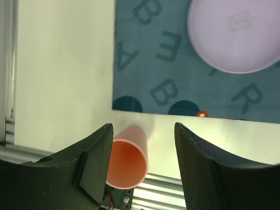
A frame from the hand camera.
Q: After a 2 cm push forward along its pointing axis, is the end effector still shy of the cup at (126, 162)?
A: yes
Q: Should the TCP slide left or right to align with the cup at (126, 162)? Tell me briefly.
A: left
